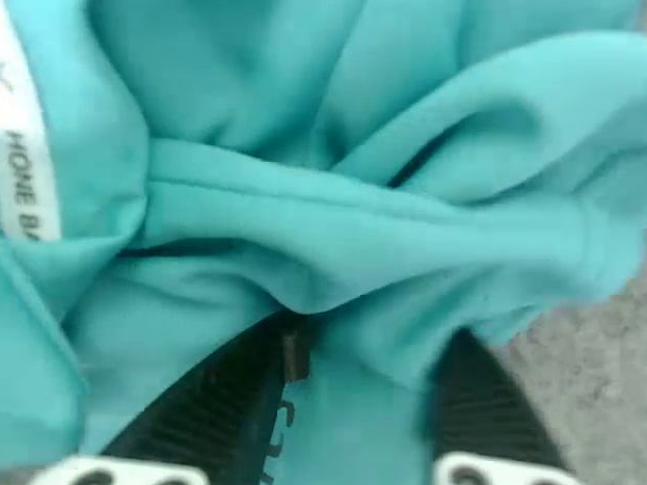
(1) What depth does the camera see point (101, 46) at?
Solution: 0.084m
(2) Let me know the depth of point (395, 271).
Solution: 0.095m
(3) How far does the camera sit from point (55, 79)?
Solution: 0.079m
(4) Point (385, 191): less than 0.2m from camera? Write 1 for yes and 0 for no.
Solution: 1
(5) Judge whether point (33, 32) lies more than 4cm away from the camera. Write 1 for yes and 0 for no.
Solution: 1
